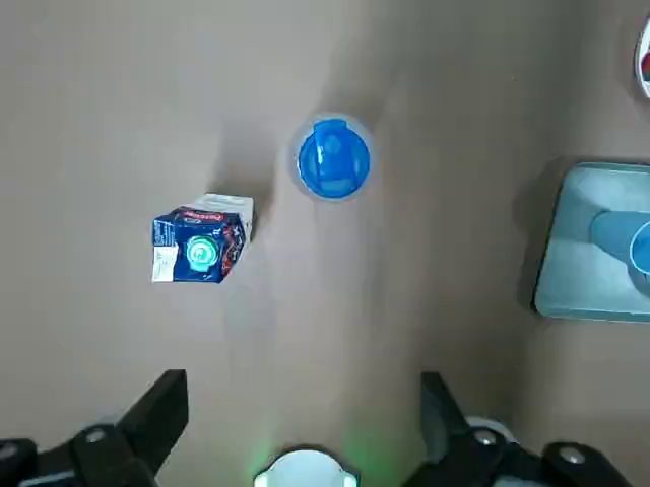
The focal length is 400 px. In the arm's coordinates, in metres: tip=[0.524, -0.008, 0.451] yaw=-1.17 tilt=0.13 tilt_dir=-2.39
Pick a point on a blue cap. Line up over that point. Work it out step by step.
Blue cap: pixel (335, 154)
Going straight down, the gripper lands at: (312, 208)
Error right in the picture ≈ 0.022 m
Error up in the picture ≈ 0.082 m
Picture right, in the arm's axes = (cos(yaw), sin(yaw)) = (cos(-1.17), sin(-1.17)) = (0.390, -0.921)
Picture up, in the arm's axes = (-sin(yaw), cos(yaw)) = (0.921, 0.390)
Move = error right × picture right + error up × picture up = 0.022 × (0.390, -0.921) + 0.082 × (0.921, 0.390) = (0.084, 0.012) m
New position = tip + move = (0.524, -0.008) + (0.084, 0.012) = (0.608, 0.004) m
Distance to move = √(0.084² + 0.012²) = 0.085 m
Lined up before the move (within 0.02 m)? 0.085 ≥ 0.02, so no
